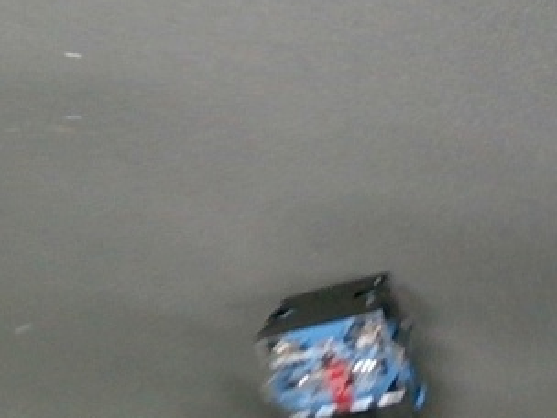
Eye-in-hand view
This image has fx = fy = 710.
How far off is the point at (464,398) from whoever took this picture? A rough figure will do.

8 in

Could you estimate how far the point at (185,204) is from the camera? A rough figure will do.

8 in

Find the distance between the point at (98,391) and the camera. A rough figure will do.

9 in

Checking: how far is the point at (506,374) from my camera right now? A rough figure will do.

8 in

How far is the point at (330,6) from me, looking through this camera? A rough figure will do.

7 in

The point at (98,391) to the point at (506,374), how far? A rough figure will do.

5 in

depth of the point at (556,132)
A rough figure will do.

7 in

